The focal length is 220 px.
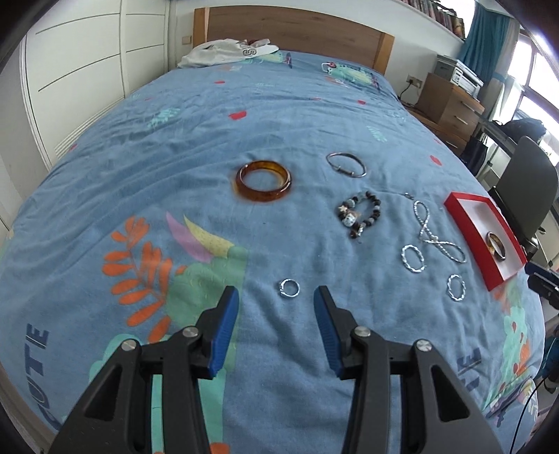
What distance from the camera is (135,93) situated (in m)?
0.598

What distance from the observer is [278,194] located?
0.267m

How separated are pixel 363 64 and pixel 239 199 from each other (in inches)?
70.23

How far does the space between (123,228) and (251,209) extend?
16.3 cm

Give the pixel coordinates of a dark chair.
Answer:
(524,182)

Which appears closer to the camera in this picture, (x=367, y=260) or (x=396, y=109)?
(x=367, y=260)

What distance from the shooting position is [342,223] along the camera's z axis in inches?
10.19

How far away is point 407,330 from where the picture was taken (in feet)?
0.604

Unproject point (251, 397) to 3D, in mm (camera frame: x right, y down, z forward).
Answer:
(-21, 132, 138)

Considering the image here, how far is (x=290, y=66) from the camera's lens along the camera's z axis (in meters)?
0.959

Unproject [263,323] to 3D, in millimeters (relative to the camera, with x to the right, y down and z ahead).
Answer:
(-11, 78, 179)

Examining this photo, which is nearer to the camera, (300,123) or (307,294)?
(307,294)

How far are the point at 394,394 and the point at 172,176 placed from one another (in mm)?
369

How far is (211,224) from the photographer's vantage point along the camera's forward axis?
0.231 m

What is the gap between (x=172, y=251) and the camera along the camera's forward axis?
0.676ft

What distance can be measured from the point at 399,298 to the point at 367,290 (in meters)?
0.043

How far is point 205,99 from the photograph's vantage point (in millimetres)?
474

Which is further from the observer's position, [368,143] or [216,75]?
[216,75]
